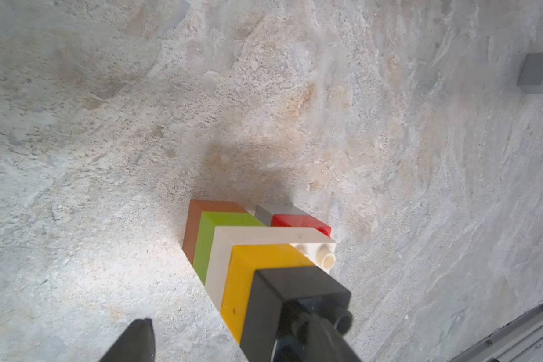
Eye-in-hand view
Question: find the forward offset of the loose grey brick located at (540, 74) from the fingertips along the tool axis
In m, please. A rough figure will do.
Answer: Something like 0.23 meters.

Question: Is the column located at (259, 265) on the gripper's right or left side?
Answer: Right.

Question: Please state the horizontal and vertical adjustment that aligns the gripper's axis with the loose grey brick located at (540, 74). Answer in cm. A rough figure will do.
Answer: It's 30 centimeters right and 3 centimeters up.

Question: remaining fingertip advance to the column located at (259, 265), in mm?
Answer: 21 millimeters or so.

